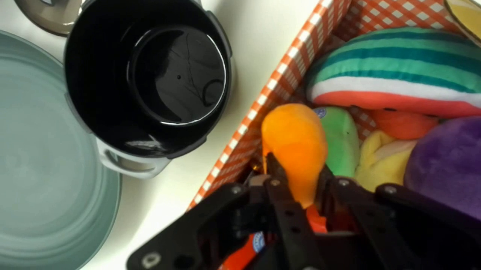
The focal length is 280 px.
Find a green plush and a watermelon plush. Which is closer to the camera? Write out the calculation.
Green plush: pixel (340, 141), depth ~ 20.5 cm
Watermelon plush: pixel (398, 67), depth ~ 16.2 cm
Depths: 16.2 < 20.5
Answer: watermelon plush
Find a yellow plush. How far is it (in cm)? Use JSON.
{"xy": [380, 169], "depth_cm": 21.6}
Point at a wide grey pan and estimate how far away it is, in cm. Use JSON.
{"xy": [34, 161], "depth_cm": 28.8}
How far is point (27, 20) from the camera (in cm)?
26.2
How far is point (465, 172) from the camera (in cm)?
13.8
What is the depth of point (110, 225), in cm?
25.5
